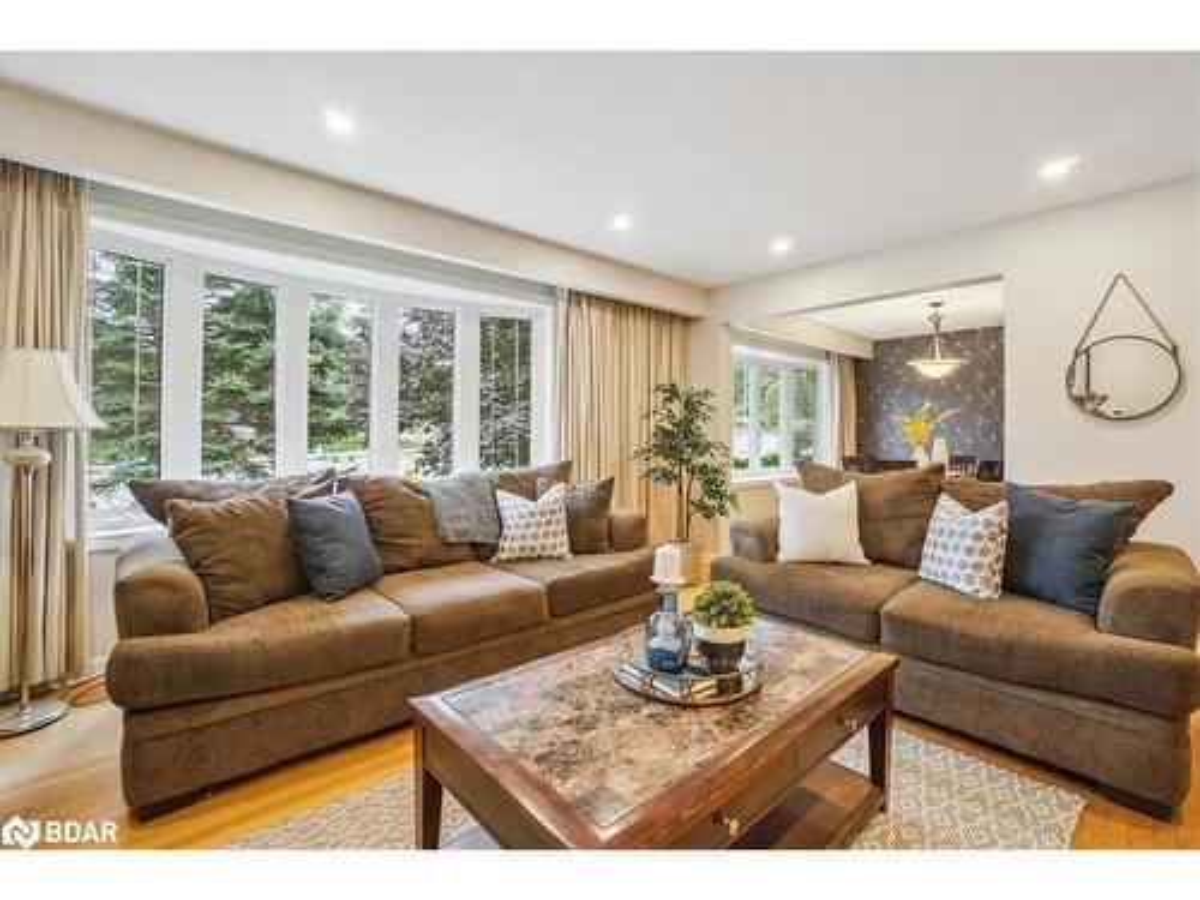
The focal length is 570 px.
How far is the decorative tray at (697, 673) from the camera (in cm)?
150.4
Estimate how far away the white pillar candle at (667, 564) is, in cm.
161.5
